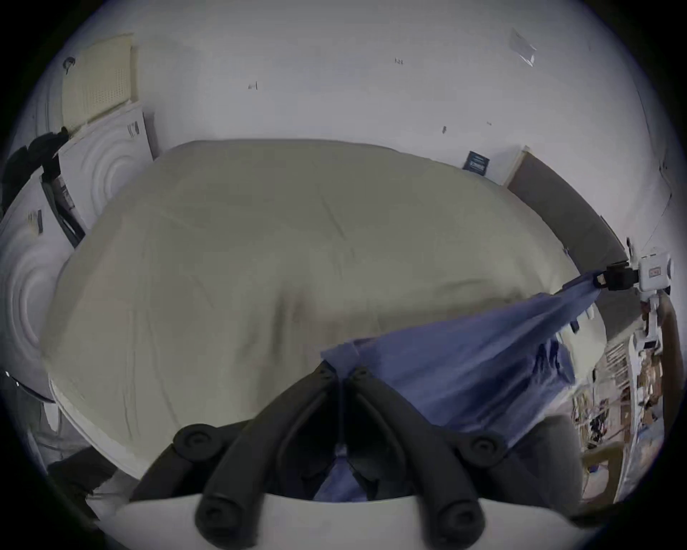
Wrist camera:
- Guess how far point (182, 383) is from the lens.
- The camera is 0.189 m from point (182, 383).
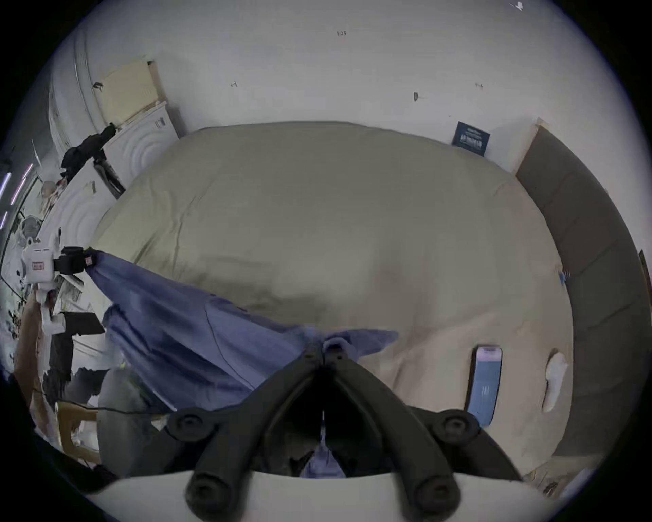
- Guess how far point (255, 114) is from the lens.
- The camera is 0.883 m from point (255, 114).
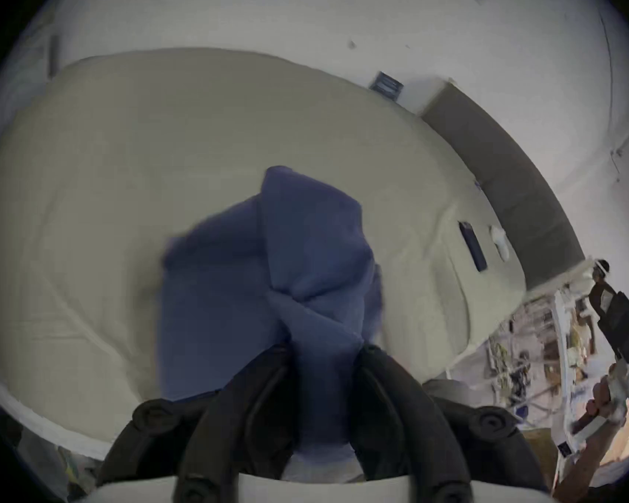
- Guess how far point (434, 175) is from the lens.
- The camera is 0.554 m from point (434, 175).
